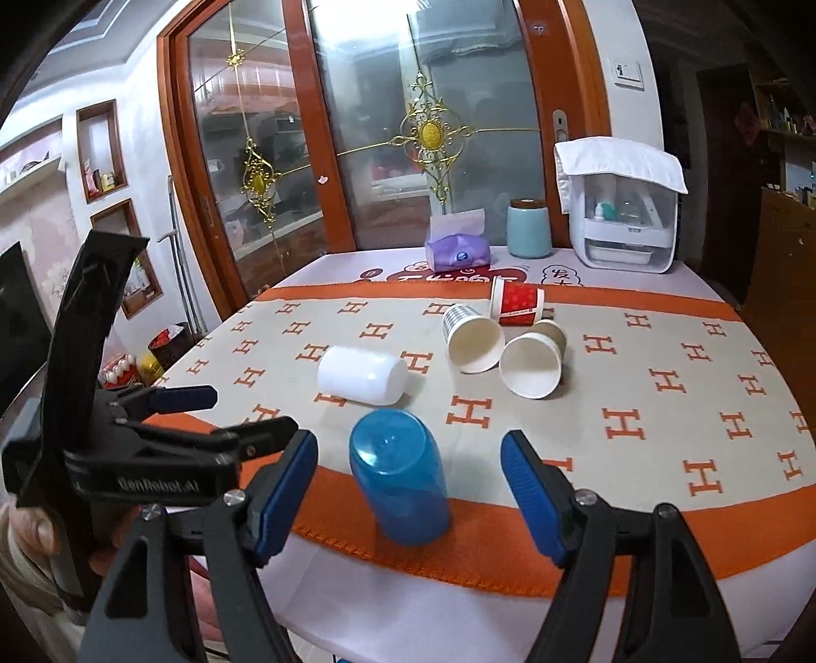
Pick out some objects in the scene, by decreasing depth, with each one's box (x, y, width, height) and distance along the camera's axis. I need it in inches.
trash bin: [148, 322, 47, 49], 46.8 in
purple tissue pack: [426, 234, 65, 39], 26.1 in
light blue jar: [507, 199, 46, 60], 25.8 in
white plastic storage box: [555, 137, 132, 135], 19.7 in
white cloth: [554, 136, 134, 78], 18.1 in
paper cup: [491, 277, 54, 49], 16.7 in
paper cup: [442, 304, 62, 70], 14.9 in
paper cup: [529, 319, 38, 42], 13.2 in
paper cup: [499, 332, 63, 67], 12.8 in
blue plastic cup: [349, 409, 101, 137], 7.1 in

